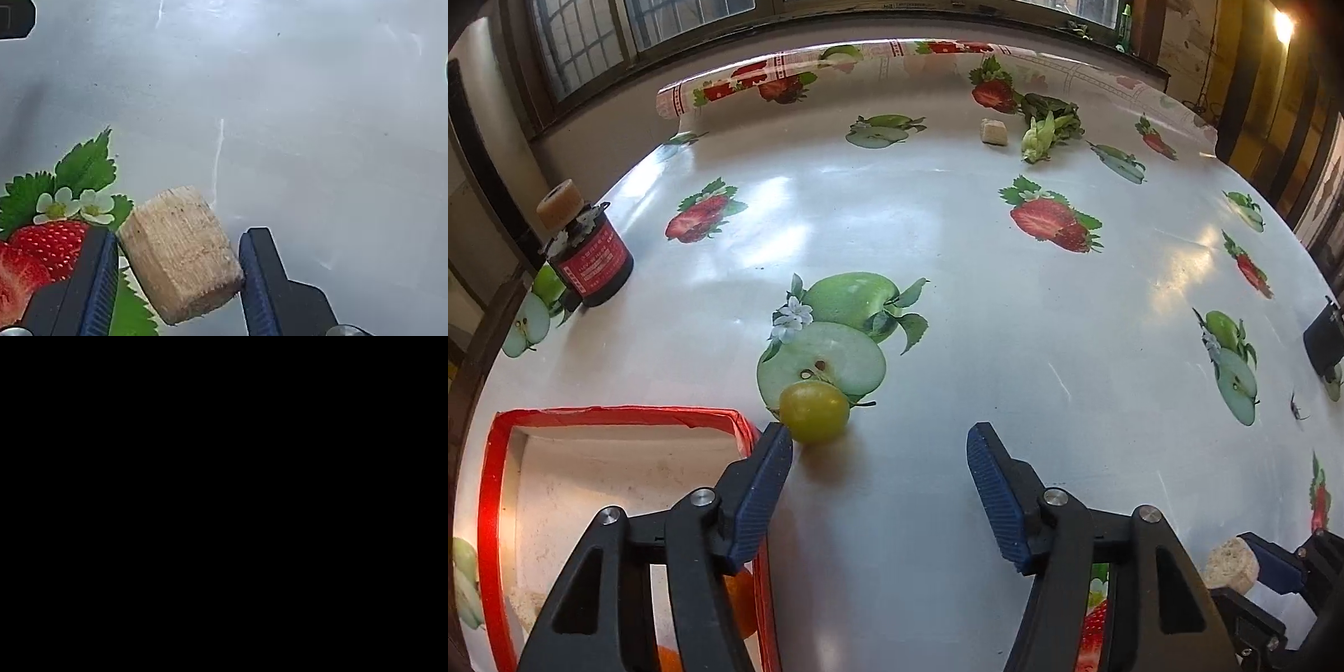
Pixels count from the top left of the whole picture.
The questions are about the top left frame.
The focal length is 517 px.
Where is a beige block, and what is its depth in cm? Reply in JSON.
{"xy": [180, 267], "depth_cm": 10.6}
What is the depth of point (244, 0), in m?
0.22
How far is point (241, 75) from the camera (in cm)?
19.2
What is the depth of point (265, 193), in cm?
15.8
